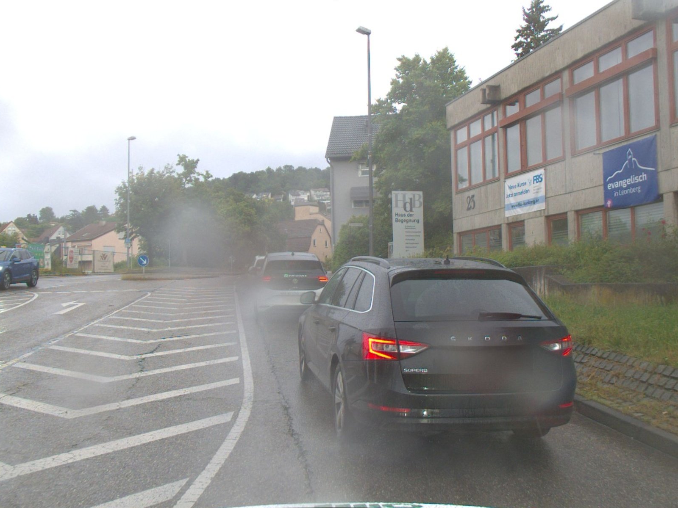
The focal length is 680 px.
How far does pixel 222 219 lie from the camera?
220 feet

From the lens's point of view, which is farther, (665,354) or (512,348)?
(665,354)

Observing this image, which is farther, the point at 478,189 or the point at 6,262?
the point at 6,262

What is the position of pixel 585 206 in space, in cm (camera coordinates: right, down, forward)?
(686, -125, 1911)

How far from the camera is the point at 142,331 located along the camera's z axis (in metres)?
13.7

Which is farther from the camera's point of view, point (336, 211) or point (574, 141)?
point (336, 211)

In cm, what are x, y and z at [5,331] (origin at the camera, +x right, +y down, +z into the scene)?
(-663, 147, 1354)

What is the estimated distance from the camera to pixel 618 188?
1778 centimetres

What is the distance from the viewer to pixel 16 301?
71.2 ft

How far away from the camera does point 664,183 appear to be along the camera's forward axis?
16.2 m

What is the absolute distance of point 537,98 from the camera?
2228cm

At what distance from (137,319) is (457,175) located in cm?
1497

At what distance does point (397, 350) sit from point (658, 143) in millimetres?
14108

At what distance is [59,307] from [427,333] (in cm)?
1726

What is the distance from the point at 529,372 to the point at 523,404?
0.20m

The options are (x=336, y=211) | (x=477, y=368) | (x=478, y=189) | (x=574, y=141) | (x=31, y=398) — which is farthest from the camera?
(x=336, y=211)

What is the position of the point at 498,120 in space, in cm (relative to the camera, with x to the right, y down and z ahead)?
(550, -440, 2361)

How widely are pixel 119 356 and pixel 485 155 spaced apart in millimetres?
17449

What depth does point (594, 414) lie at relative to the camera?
438cm

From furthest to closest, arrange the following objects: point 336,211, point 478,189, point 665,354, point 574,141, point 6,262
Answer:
point 336,211 > point 6,262 > point 478,189 > point 574,141 > point 665,354

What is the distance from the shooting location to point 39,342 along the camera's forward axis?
11840 millimetres

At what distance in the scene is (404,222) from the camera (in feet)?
91.8

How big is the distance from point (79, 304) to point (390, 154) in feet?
49.5
